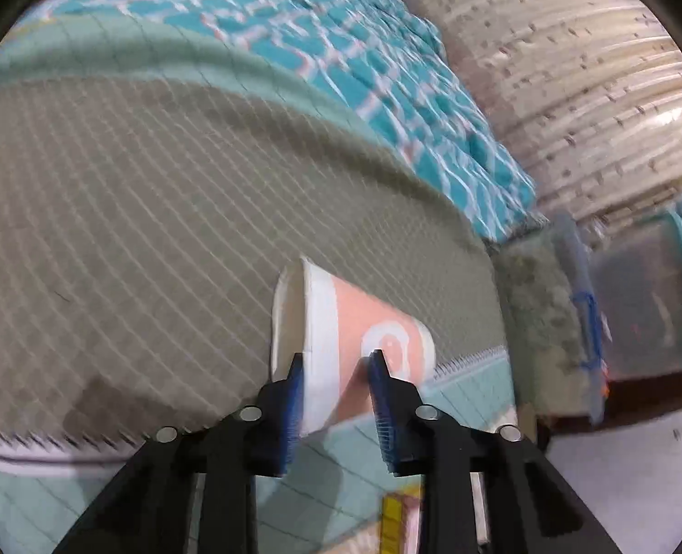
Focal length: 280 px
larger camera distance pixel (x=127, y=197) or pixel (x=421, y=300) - Pixel (x=421, y=300).
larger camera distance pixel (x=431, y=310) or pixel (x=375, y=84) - Pixel (x=375, y=84).
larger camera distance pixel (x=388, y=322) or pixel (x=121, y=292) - Pixel (x=388, y=322).
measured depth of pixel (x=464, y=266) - 0.345 m.
